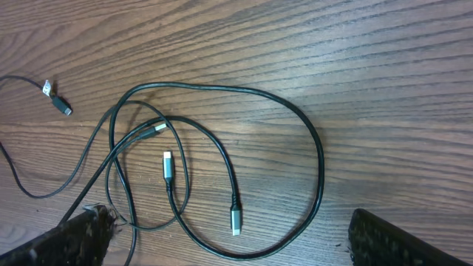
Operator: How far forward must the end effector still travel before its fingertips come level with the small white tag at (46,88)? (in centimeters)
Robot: Approximately 21.8 cm.
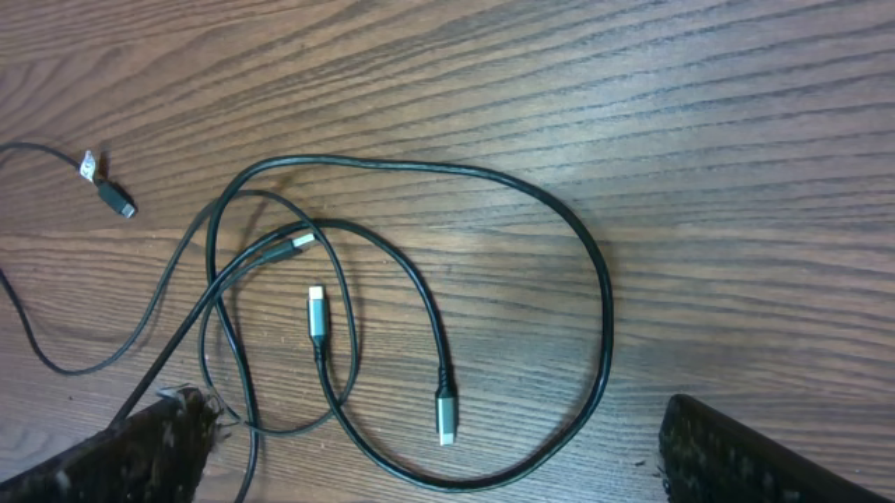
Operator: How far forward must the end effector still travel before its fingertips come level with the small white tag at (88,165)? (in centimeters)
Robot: Approximately 21.9 cm.
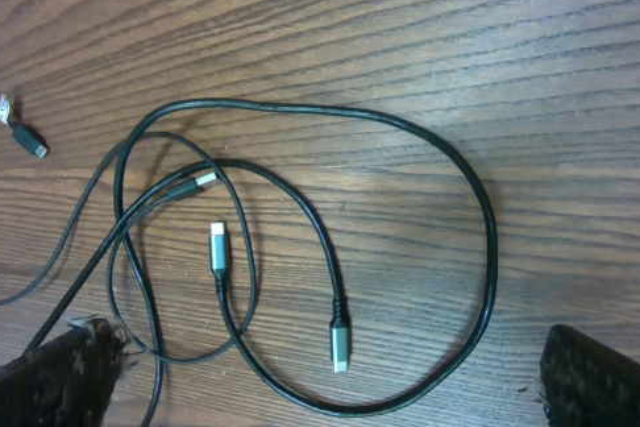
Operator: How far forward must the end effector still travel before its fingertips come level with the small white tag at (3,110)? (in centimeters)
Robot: Approximately 21.9 cm.
